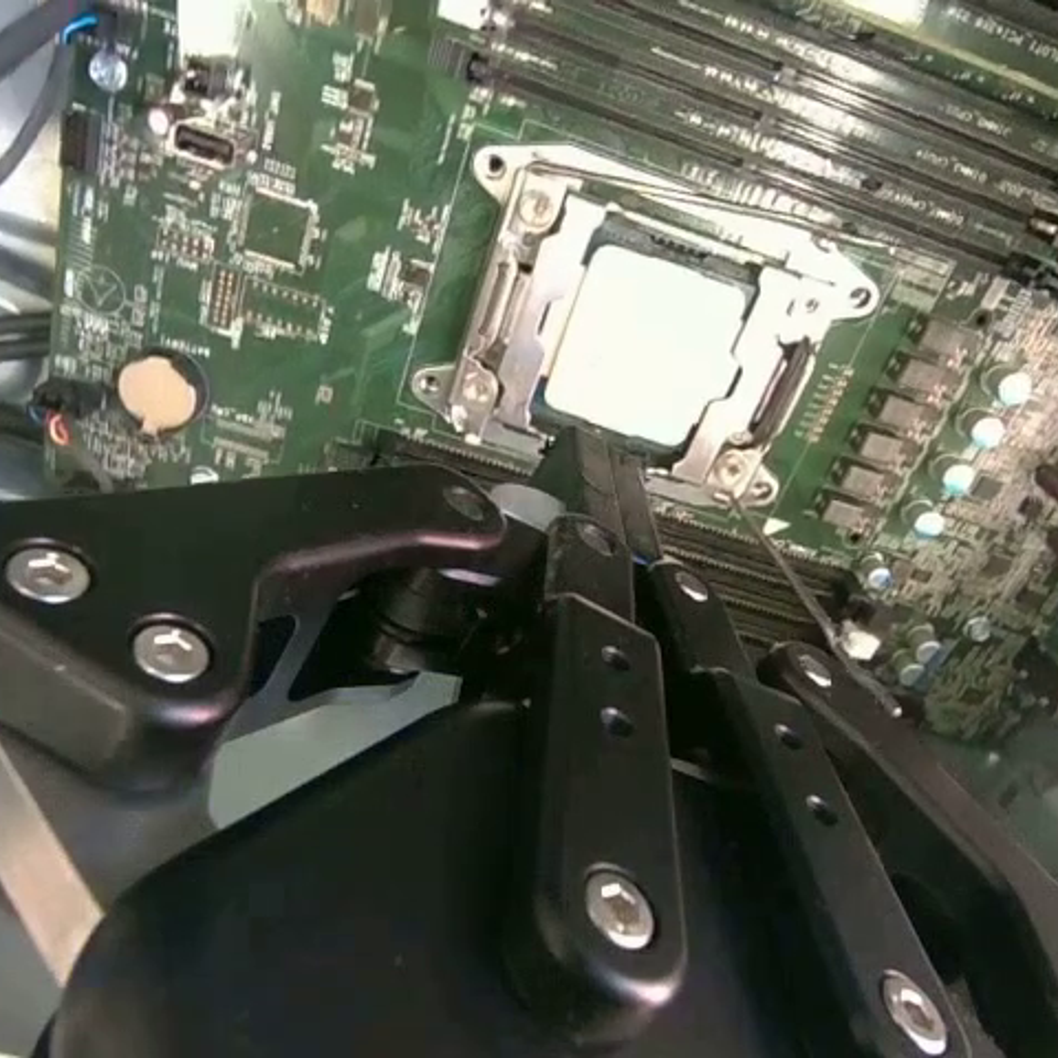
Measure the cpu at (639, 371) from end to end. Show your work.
True size ≈ 4.4 cm
Edges: (617, 432), (680, 265)
Size in pixels = √((680 − 617)² + (432 − 265)²) = 178 px
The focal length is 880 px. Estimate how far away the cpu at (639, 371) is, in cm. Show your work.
Depth = focal length × true size ÷ size in pixels = 880 × 4.4 ÷ 178 = 21.8 cm
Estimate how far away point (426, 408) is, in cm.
23.3
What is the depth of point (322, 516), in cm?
9.5
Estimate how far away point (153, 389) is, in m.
0.226
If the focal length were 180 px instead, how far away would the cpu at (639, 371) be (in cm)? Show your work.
Depth = focal length × true size ÷ size in pixels = 180 × 4.4 ÷ 178 = 4.4 cm
